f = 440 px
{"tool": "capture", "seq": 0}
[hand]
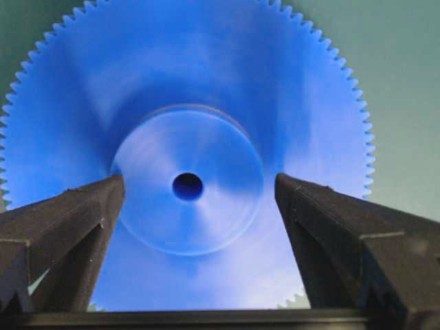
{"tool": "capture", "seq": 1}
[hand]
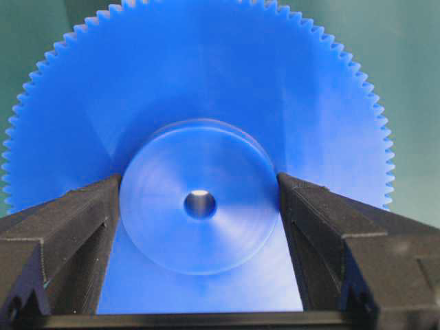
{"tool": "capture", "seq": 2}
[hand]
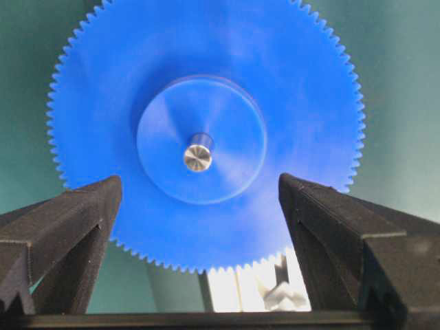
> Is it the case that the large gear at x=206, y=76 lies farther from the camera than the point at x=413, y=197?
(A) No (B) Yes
A
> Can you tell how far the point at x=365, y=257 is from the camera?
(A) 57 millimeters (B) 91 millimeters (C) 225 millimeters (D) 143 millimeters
B
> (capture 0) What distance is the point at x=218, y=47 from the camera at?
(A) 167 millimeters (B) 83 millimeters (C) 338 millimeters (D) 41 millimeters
A
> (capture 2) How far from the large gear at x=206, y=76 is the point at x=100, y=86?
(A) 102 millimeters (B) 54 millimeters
B
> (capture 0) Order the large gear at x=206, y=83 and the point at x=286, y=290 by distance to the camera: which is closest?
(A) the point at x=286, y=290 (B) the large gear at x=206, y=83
B
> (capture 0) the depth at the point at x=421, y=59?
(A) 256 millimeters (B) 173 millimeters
B
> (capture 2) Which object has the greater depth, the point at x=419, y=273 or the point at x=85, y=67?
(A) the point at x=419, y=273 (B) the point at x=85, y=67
B
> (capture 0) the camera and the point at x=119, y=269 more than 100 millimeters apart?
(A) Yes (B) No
A
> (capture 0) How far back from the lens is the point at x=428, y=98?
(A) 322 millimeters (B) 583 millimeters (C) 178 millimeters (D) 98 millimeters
C
